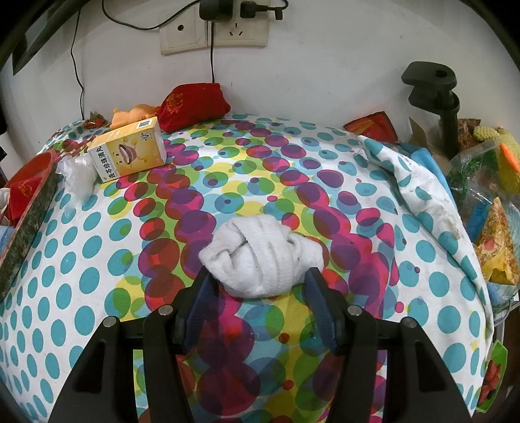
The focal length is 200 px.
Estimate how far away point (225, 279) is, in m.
0.100
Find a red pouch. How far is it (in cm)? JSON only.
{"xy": [192, 104], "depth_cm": 22.7}
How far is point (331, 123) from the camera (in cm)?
26.8
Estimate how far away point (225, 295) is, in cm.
11.6
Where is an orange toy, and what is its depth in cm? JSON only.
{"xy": [130, 115], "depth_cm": 22.1}
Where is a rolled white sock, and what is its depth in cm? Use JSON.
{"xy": [260, 255], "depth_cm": 10.5}
